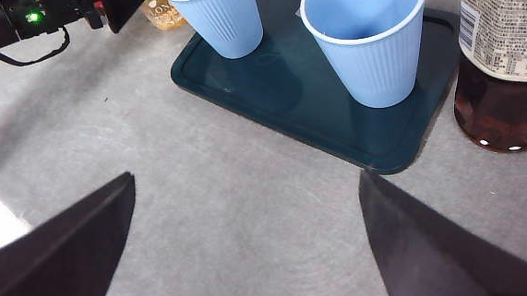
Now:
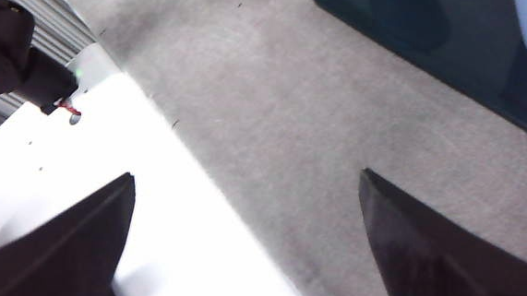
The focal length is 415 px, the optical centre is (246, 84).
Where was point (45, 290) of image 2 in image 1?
on the gripper
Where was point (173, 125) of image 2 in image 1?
hidden
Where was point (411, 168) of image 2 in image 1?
[285, 227]
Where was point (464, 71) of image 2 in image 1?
[310, 126]
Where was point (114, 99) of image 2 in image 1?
out of view
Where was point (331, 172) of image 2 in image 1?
[217, 251]
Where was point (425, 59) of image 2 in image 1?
[278, 122]
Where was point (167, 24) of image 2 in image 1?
[32, 132]
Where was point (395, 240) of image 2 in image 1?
on the gripper
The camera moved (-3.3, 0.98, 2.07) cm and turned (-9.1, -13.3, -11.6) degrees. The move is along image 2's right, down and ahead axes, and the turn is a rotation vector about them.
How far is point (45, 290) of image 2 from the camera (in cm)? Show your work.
Match in image 1: it moves with the camera, so can't triangulate
Depth ≈ 7.8 cm
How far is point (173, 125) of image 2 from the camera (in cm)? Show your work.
Match in image 1: hidden, so can't triangulate
Depth ≈ 43.7 cm
